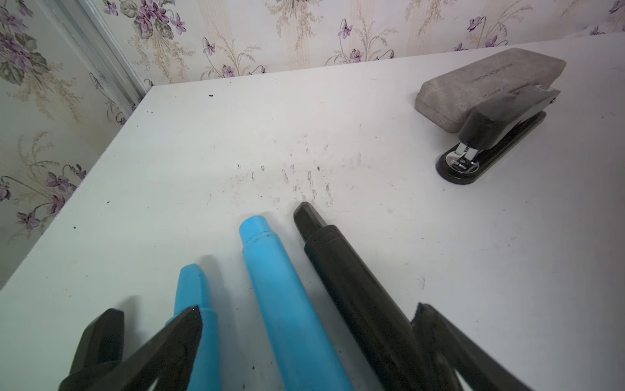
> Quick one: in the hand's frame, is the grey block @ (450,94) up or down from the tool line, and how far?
Up 0.070 m
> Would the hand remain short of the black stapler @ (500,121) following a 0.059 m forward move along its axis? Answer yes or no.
Yes
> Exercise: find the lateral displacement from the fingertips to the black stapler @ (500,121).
Right 0.147 m
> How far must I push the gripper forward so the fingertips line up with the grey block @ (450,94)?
0.198 m
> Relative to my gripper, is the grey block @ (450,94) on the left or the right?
Right
